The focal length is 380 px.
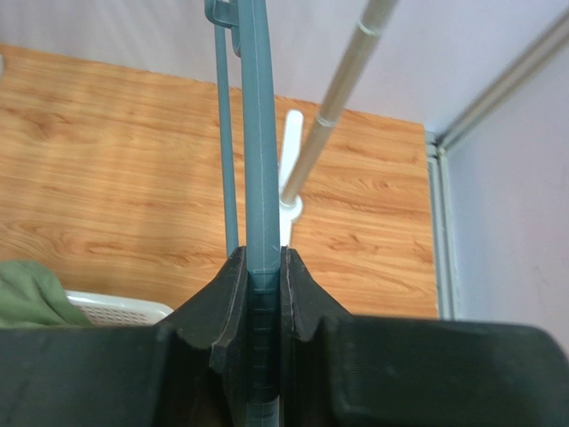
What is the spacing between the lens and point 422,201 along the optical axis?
70.0 centimetres

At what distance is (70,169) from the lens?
0.586 m

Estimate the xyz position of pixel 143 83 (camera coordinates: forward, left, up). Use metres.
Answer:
(0.673, 0.256, 0.234)

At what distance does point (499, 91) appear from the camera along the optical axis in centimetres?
64.1

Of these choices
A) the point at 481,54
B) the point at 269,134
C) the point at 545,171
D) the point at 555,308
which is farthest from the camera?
the point at 481,54

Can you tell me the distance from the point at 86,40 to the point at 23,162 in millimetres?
235

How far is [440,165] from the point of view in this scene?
775 millimetres

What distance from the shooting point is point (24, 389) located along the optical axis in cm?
3.0

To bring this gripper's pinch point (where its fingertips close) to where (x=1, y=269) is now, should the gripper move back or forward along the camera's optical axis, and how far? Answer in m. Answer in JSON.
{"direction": "forward", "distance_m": 0.242}

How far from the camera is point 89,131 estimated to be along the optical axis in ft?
2.023

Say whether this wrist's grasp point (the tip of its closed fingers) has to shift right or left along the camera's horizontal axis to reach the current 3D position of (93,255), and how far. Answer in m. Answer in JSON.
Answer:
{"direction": "left", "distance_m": 0.270}

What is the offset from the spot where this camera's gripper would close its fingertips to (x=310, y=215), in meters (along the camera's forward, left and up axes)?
(0.492, -0.052, 0.013)

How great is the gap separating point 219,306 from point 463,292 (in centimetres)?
68.4

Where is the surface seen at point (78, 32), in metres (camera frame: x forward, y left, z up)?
(0.616, 0.346, 0.303)

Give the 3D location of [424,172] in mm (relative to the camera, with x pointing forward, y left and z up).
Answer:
(725, -258, 76)

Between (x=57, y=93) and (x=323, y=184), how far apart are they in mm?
485

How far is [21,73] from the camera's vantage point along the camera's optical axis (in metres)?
0.632

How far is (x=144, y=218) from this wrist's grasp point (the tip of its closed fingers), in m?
0.479

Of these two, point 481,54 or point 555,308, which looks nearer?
point 555,308

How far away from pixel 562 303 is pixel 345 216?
31.2cm

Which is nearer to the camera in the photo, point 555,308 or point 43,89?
point 555,308

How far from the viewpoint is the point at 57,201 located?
562 millimetres

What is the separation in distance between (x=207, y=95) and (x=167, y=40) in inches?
4.50

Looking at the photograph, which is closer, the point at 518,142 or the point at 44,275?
the point at 44,275

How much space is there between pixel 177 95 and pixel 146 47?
3.66 inches

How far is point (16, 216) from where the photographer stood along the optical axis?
1.772 ft

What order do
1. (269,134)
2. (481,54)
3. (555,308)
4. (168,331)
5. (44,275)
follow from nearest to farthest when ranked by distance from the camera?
(168,331) < (269,134) < (44,275) < (555,308) < (481,54)
